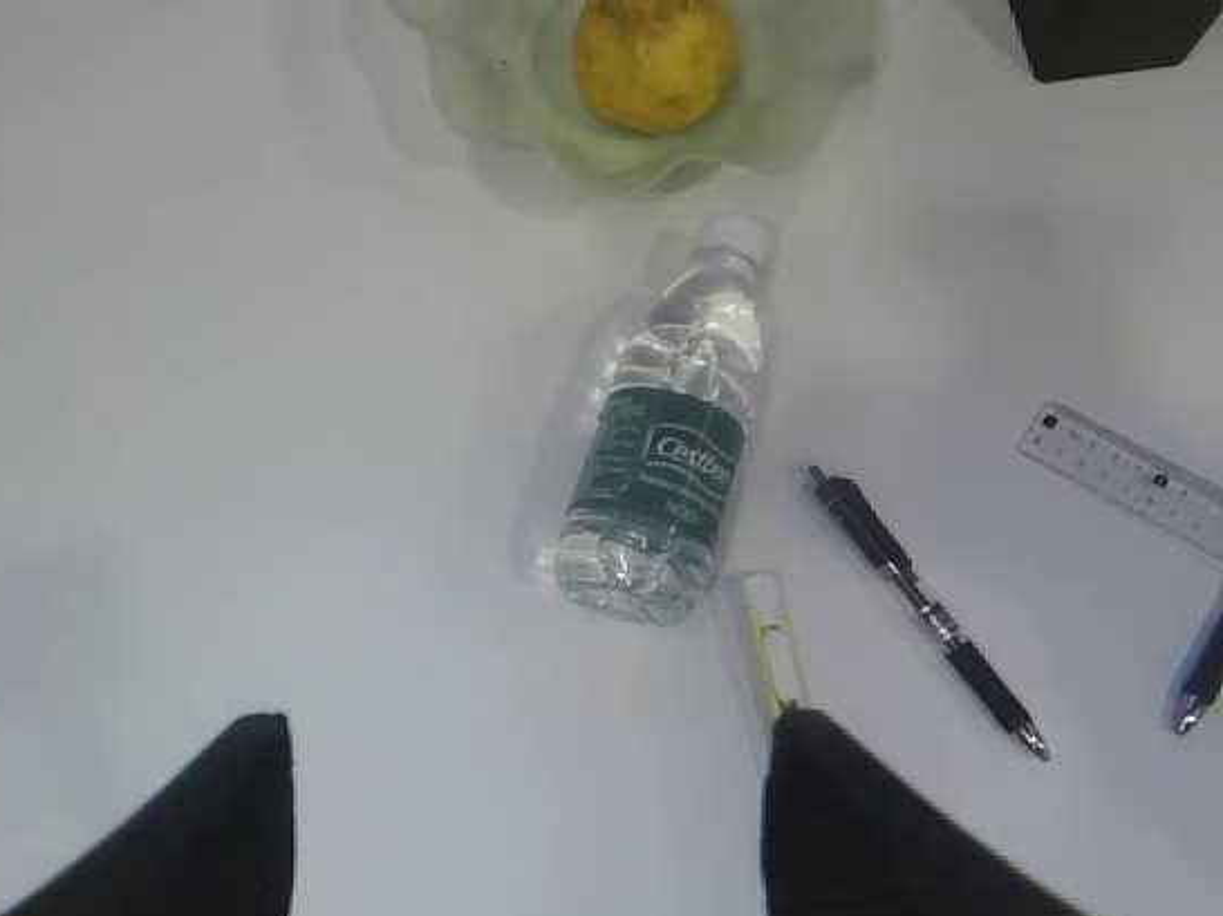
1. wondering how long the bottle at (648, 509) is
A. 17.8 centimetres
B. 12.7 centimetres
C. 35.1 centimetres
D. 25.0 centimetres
A. 17.8 centimetres
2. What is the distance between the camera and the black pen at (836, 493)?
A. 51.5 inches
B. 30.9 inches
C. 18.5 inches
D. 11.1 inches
C. 18.5 inches
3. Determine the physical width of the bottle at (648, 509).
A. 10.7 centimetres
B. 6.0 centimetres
B. 6.0 centimetres
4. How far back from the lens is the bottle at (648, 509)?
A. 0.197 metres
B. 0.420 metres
B. 0.420 metres
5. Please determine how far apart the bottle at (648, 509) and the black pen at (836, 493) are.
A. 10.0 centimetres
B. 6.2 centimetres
A. 10.0 centimetres
